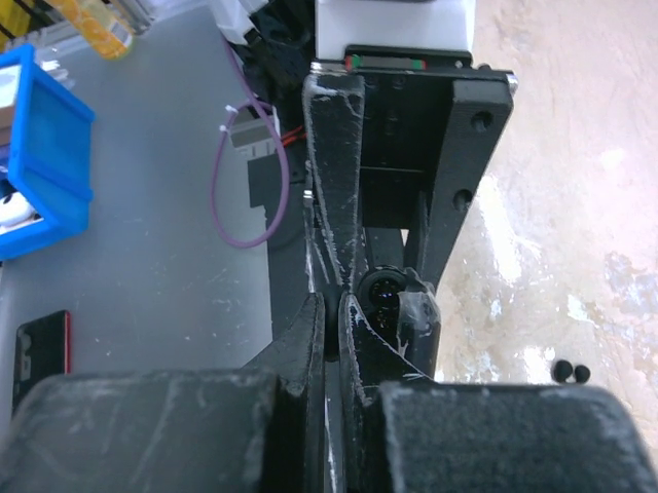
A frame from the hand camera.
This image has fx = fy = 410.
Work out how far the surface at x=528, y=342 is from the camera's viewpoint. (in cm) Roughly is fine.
36 cm

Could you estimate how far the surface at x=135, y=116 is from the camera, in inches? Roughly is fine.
23 in

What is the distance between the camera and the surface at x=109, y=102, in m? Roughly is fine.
0.60 m

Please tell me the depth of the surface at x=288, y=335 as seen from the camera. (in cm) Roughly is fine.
10 cm

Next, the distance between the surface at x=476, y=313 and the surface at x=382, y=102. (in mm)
279 mm

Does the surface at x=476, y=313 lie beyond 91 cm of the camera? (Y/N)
N

